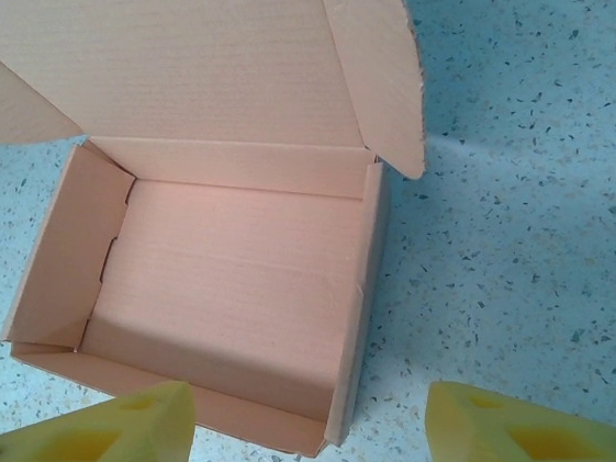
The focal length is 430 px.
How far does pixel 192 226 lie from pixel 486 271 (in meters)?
0.143

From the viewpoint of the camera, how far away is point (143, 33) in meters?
0.134

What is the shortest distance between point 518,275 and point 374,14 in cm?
12.6

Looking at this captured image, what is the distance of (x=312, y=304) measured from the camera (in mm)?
191

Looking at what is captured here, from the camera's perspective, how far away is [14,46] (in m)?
0.155

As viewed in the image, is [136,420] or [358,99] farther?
[358,99]

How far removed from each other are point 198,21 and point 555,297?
160 mm

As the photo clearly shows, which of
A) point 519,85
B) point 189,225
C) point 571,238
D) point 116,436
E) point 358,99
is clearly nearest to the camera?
point 116,436

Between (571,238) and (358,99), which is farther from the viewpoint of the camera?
(571,238)

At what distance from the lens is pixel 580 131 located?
0.183 m

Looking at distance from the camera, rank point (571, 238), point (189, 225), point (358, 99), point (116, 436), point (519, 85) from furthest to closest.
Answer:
point (189, 225)
point (519, 85)
point (571, 238)
point (358, 99)
point (116, 436)

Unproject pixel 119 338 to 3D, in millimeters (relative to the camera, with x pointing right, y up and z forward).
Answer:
(-96, -55, 216)

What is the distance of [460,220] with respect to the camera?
18.6 cm

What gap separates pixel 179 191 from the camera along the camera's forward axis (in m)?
0.233

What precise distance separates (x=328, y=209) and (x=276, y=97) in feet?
0.229

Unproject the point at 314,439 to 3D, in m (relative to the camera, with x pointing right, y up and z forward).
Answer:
(0.002, -0.075, 0.152)

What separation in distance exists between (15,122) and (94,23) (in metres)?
0.084

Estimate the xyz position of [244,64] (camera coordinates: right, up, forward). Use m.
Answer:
(-0.020, 0.052, 0.136)

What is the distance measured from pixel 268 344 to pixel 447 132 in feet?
0.416

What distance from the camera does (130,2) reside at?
0.406 feet

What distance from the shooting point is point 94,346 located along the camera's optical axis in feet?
0.716

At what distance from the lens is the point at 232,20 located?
0.121 meters
